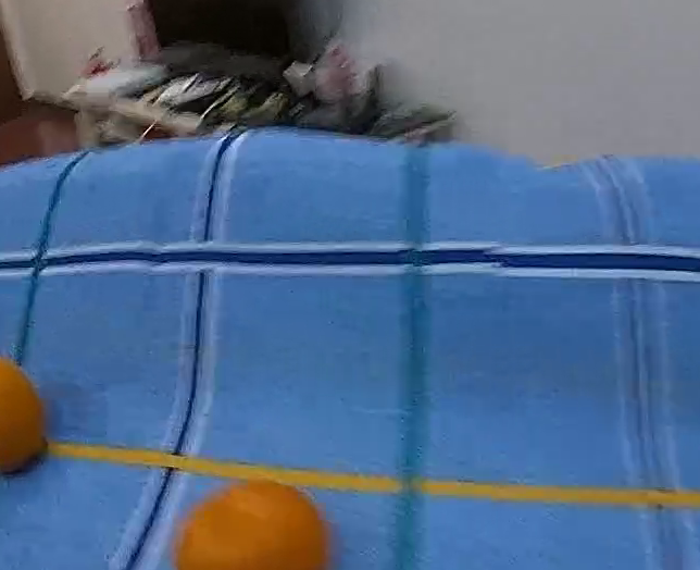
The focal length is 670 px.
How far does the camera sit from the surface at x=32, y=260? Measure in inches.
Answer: 10.4 inches
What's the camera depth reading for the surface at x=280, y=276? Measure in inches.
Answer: 9.4 inches
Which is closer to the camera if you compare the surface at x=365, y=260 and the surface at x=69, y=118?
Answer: the surface at x=365, y=260
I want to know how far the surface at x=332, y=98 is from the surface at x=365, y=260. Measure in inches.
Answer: 53.3 inches
